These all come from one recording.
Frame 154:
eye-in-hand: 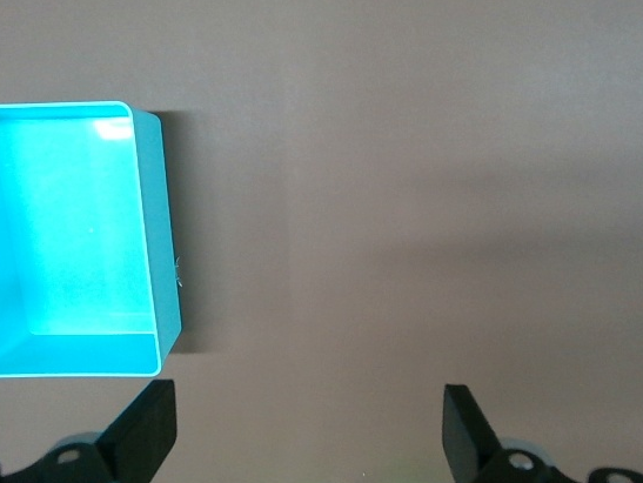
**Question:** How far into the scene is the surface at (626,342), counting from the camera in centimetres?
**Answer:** about 62.7 centimetres

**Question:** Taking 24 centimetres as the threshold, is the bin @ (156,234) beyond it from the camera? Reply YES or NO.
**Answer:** YES

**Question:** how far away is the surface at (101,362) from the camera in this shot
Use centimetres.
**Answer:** about 59.9 centimetres

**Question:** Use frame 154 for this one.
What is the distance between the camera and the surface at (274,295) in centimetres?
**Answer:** about 63.9 centimetres

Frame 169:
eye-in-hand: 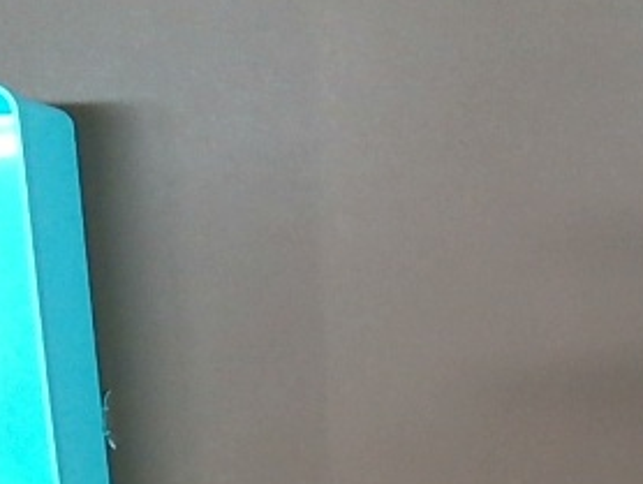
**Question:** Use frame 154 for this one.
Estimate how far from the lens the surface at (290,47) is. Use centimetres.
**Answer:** about 56.2 centimetres

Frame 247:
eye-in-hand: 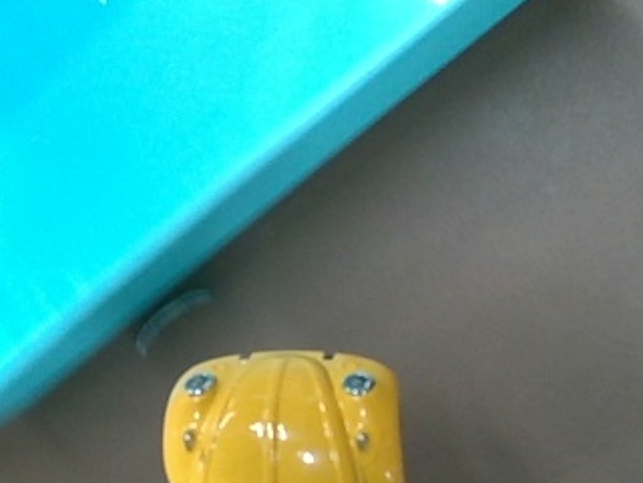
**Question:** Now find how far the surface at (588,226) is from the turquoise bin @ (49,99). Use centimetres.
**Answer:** about 23.2 centimetres

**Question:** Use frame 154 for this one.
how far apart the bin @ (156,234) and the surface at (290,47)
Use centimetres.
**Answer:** about 28.6 centimetres

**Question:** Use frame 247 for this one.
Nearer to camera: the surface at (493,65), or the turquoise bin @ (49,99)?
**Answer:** the surface at (493,65)

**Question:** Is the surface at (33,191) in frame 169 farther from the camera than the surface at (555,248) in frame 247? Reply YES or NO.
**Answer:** YES

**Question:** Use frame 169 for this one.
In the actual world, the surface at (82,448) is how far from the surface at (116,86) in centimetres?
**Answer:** about 23.7 centimetres

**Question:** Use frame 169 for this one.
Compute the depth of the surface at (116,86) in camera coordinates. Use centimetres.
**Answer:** about 61.5 centimetres

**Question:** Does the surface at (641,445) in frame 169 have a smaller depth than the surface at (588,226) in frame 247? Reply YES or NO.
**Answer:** NO

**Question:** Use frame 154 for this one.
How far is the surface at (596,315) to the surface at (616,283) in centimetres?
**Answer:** about 5.2 centimetres

